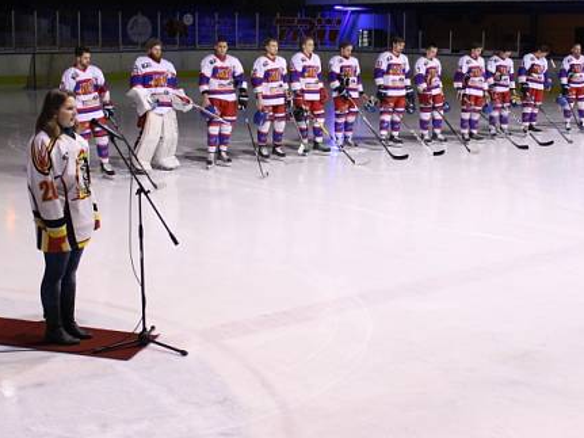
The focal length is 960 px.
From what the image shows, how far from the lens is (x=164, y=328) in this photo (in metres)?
5.48

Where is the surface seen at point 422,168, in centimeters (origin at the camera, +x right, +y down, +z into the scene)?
(154, -59, 1139)

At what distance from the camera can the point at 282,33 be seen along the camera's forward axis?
2836 cm

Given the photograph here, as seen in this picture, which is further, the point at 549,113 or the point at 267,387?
the point at 549,113

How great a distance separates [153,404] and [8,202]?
17.3 ft

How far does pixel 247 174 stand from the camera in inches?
429

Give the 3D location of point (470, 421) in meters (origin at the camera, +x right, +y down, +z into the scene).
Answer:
(0.78, 0.88, 4.25)

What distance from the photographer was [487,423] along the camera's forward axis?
13.8 ft

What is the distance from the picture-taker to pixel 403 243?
758 cm

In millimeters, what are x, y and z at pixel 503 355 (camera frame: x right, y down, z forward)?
(1111, 719, 5087)

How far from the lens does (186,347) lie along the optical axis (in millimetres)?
5164

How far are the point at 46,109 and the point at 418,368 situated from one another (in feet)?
7.50

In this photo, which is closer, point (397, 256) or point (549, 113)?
point (397, 256)

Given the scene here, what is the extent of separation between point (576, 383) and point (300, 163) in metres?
7.28

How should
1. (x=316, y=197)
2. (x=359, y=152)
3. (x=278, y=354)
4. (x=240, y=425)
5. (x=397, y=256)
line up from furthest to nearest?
1. (x=359, y=152)
2. (x=316, y=197)
3. (x=397, y=256)
4. (x=278, y=354)
5. (x=240, y=425)

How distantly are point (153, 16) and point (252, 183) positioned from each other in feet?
56.8

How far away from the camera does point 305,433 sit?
4.12m

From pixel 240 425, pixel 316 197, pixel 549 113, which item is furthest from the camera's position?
pixel 549 113

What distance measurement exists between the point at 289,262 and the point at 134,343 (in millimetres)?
2019

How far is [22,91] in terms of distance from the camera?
22006mm

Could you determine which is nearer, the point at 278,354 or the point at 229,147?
the point at 278,354

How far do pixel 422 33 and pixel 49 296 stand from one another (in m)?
25.6

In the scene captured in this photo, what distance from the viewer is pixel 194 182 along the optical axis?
34.1 ft
